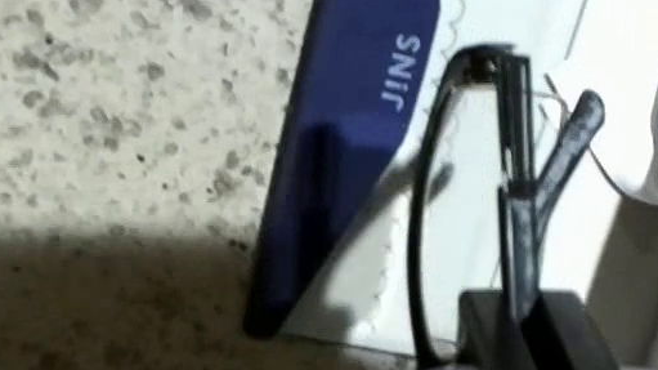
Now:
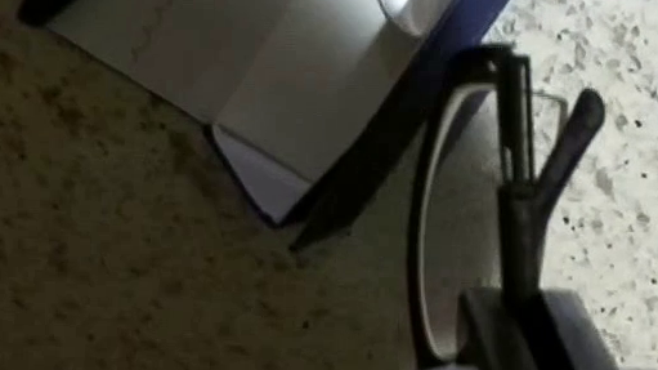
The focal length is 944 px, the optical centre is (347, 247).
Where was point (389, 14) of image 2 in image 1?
[629, 195]
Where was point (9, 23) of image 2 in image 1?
[232, 341]
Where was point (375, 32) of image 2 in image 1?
[612, 218]
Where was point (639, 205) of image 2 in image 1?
out of view
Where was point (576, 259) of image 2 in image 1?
out of view
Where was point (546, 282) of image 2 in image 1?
out of view
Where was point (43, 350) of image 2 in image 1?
out of view
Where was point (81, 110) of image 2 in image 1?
out of view
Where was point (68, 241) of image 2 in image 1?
out of view
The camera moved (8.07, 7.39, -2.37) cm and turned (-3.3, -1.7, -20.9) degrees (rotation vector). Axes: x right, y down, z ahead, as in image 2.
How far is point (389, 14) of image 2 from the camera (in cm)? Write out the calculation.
Same point in image 1: (629, 195)
Lens distortion: small
With the camera's turn undone = (629, 195) rotated by (3.3, 1.7, 20.9) degrees = (670, 251)
Parallax in x = 670 - 389 = 281 px
Pixels from centre = 670 - 347 = 323 px
Depth = (focal length * move right - pixels from centre * move ahead) / parallax = (944 * 8.07 - 323 * (-2.37)) / 281 = (7618.08 - (-765.51)) / 281 = 8383.59 / 281 = 29.8 cm
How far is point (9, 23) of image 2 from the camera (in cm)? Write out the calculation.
Same point in image 1: (232, 341)
Lens distortion: small
With the camera's turn undone = (232, 341) rotated by (3.3, 1.7, 20.9) degrees = (244, 245)
Parallax in x = 244 - 9 = 235 px
Pixels from centre = 244 - 347 = -103 px
Depth = (focal length * move right - pixels from centre * move ahead) / parallax = (944 * 8.07 - (-103) * (-2.37)) / 235 = (7618.08 - 244.11) / 235 = 7373.97 / 235 = 31.4 cm
